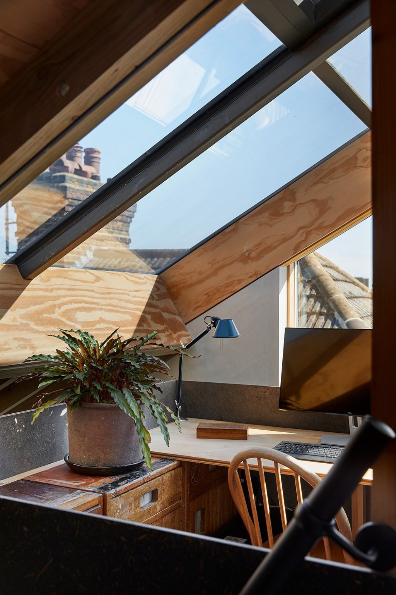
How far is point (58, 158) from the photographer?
4.76 feet

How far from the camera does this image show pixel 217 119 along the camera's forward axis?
83.4 inches

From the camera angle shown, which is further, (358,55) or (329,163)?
(329,163)

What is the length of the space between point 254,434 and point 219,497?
330 mm

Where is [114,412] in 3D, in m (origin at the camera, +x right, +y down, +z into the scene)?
(-0.29, 0.39, 1.80)

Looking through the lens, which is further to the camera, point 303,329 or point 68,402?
point 303,329

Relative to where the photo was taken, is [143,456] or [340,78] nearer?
[143,456]

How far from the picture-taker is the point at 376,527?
1.46 ft

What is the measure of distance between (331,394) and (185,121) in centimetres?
132

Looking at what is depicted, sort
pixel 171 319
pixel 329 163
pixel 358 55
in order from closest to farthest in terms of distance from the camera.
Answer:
pixel 358 55 → pixel 329 163 → pixel 171 319

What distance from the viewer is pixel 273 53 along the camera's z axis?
2037mm

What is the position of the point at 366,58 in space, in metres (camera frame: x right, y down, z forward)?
(0.70, -0.99, 2.17)

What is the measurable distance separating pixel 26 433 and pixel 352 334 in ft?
4.65

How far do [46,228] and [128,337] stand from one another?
2.57 ft

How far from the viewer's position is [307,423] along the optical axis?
8.51ft

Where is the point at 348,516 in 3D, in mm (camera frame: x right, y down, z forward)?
(793, 1153, 2777)

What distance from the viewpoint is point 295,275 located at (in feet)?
11.6

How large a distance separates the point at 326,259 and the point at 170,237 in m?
1.20

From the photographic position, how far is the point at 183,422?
274cm

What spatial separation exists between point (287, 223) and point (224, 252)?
1.20ft

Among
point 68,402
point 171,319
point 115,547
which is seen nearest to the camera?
point 115,547

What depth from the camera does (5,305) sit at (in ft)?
6.64

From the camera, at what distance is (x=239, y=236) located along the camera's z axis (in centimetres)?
276
